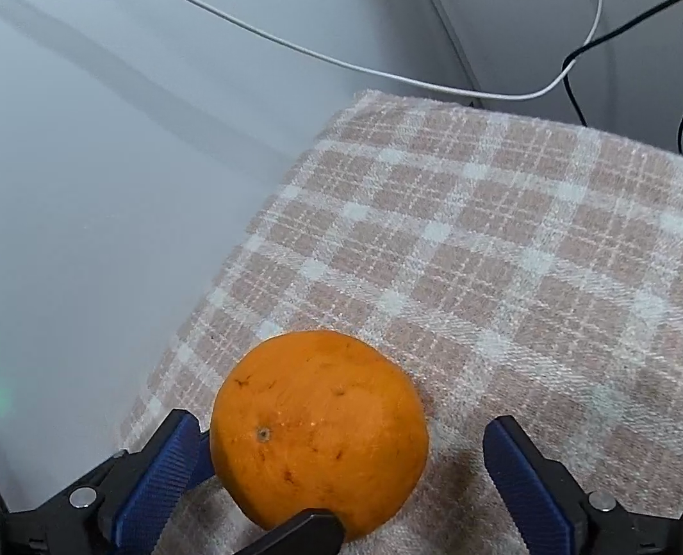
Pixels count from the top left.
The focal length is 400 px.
distance from camera to point 135,495? Use centimetres. Return JSON. -> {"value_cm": 6.6}
I'd like the distance from the camera to point 31,405. Use centimetres. Return JSON. -> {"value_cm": 17.2}
Less than 9cm from the camera: is that where point 252,64 is? Return JSON. -> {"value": false}
